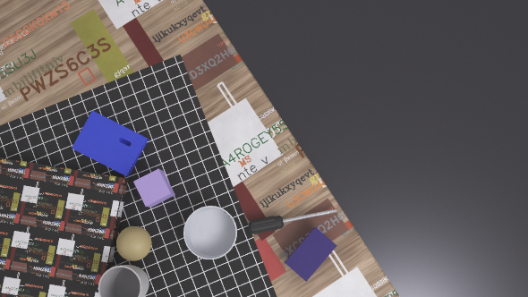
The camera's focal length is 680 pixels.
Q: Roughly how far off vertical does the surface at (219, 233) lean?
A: 90°
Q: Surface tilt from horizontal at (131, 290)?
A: 0°
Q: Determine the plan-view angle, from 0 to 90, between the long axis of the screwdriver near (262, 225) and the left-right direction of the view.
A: 11°
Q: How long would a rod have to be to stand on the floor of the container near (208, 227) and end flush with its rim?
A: 1.1 inches
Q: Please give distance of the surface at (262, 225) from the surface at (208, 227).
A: 2.7 inches
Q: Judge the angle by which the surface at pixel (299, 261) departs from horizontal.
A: 0°
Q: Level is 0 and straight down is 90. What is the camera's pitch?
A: 83°
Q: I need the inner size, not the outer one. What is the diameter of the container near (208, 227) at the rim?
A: 2.5 inches
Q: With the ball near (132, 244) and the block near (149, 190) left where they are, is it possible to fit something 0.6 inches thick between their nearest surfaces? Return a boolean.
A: True
